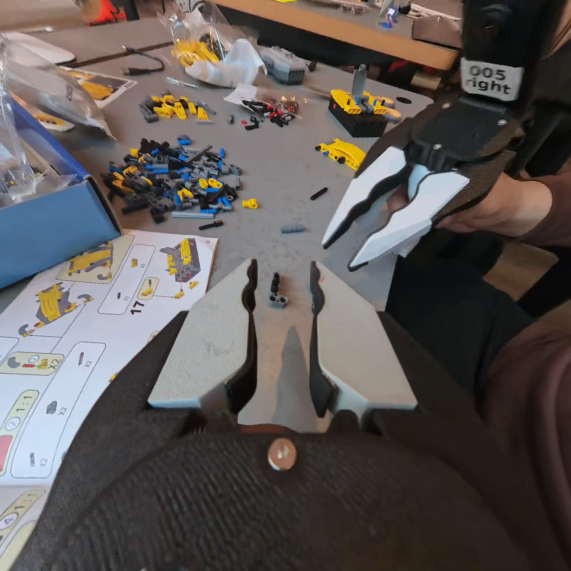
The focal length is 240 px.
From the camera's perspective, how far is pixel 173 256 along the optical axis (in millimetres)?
211

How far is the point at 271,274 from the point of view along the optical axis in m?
0.216

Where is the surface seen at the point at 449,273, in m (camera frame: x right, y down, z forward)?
(0.237, -0.017, 0.350)

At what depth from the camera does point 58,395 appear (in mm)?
135

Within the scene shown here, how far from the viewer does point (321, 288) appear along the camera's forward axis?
10.6cm

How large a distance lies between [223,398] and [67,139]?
390 millimetres

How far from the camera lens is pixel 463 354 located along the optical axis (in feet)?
0.952

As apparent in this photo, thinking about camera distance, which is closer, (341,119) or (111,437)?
(111,437)

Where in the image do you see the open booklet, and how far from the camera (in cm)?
(100, 309), 17.3 cm

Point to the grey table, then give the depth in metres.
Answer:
[277,171], 0.310 metres

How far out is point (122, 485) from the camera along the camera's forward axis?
4.5cm

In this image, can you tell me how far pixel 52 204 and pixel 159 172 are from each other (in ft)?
0.434

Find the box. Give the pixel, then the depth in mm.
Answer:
(53, 221), 169 mm

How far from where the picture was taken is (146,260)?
20.6cm

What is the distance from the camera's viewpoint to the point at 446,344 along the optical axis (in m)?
0.295

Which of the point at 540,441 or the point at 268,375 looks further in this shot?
the point at 540,441

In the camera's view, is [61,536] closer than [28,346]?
Yes

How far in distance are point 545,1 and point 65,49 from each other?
0.689 metres

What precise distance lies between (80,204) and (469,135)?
0.954 feet

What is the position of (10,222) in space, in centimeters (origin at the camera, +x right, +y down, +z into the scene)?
(-17.3, -4.0, 15.2)
